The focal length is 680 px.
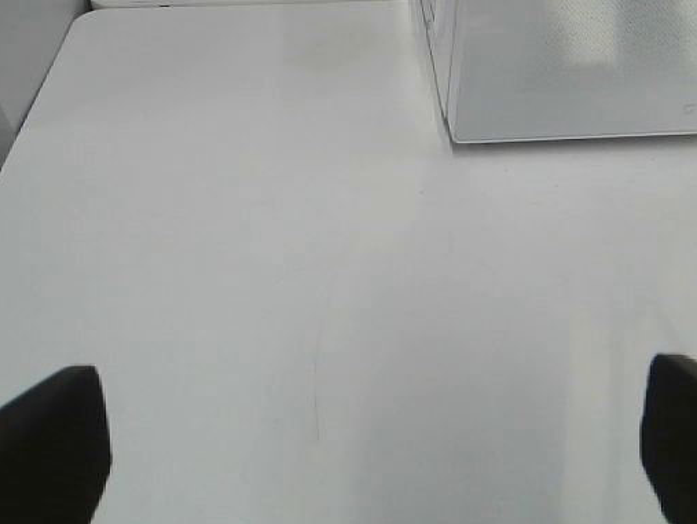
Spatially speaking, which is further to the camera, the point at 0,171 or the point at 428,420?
the point at 0,171

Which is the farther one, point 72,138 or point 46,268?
point 72,138

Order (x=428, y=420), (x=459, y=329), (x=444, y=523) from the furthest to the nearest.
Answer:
(x=459, y=329) > (x=428, y=420) > (x=444, y=523)

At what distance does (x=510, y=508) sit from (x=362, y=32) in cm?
46.8

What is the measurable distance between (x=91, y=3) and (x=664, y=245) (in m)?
0.615

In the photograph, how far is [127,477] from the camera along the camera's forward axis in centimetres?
37.8

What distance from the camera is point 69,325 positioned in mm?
445

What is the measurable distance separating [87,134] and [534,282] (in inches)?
15.00

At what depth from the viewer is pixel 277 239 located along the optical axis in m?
0.485

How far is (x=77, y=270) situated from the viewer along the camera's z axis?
0.474m

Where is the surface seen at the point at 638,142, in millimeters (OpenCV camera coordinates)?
(232, -96, 534)

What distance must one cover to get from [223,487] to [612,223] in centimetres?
31.3

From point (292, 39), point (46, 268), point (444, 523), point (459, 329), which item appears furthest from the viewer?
point (292, 39)

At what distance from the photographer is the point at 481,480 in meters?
0.367

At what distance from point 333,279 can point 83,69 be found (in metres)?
0.349

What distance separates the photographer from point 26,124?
0.581 meters

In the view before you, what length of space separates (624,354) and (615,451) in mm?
65

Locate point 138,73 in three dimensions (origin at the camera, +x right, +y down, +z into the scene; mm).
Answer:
(-194, -174, 626)

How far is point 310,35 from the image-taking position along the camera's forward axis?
0.658 metres

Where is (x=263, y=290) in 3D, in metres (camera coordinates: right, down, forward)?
(-0.057, 0.019, 0.456)

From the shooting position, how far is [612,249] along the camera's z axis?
46.5 centimetres

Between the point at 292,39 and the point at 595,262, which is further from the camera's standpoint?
the point at 292,39

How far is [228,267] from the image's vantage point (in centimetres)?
47.0
